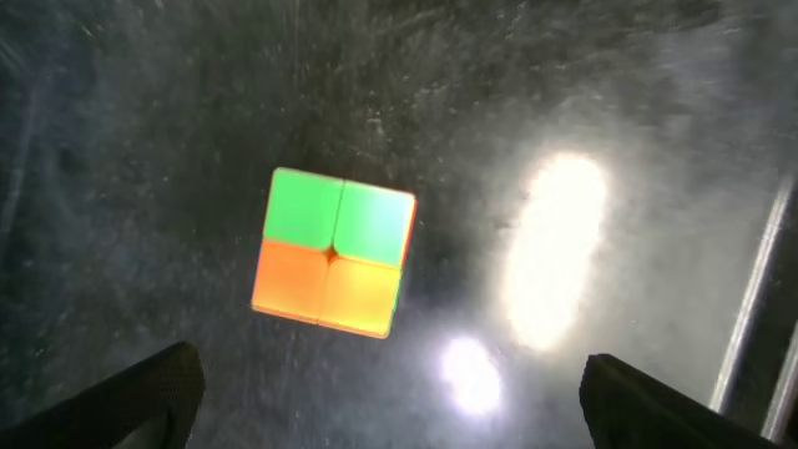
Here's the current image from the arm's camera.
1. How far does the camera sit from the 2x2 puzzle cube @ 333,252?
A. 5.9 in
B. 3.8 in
A
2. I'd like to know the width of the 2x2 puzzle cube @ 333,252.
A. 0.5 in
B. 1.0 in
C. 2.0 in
C
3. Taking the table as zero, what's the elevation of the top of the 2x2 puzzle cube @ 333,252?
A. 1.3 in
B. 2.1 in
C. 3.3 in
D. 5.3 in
B
